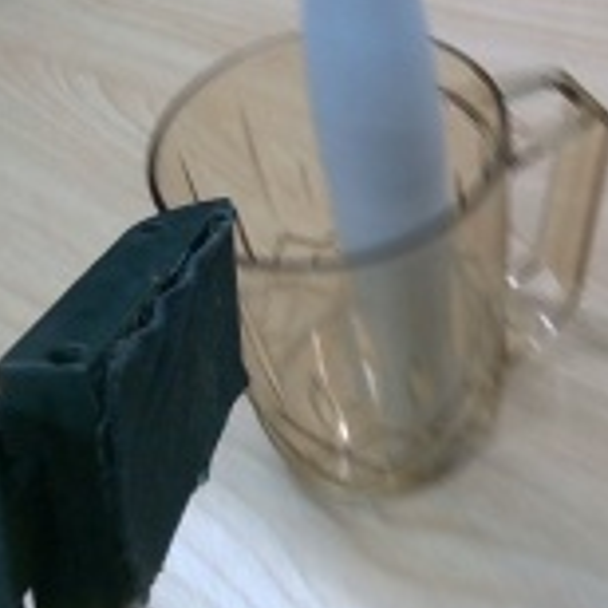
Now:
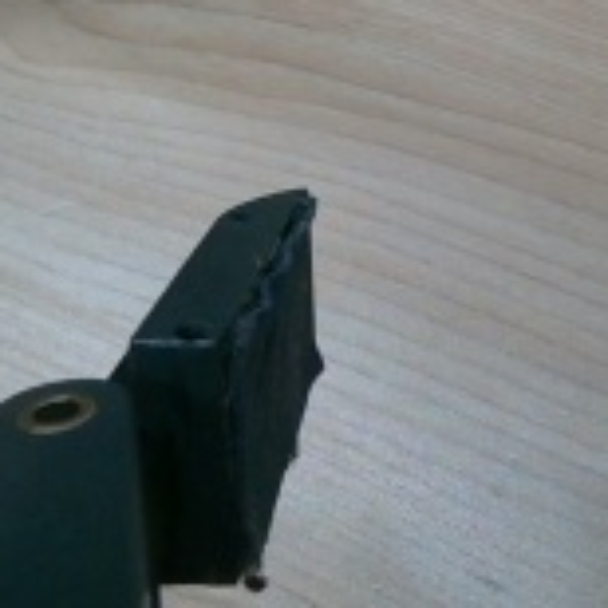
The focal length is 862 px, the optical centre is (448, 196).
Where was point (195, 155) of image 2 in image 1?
out of view
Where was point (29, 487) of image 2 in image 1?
on the gripper
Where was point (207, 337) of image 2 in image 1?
on the gripper
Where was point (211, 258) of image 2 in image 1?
on the gripper
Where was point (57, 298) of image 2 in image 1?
out of view
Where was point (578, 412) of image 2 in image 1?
out of view
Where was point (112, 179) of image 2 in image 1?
out of view
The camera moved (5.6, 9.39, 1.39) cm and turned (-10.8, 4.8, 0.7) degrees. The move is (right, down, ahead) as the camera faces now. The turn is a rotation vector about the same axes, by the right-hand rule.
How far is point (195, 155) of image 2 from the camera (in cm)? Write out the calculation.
Same point in image 1: out of view, so can't triangulate
Depth by eye ≈ 19.2 cm
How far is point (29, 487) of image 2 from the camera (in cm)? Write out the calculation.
Same point in image 1: it moves with the camera, so can't triangulate
Depth by eye ≈ 5.9 cm
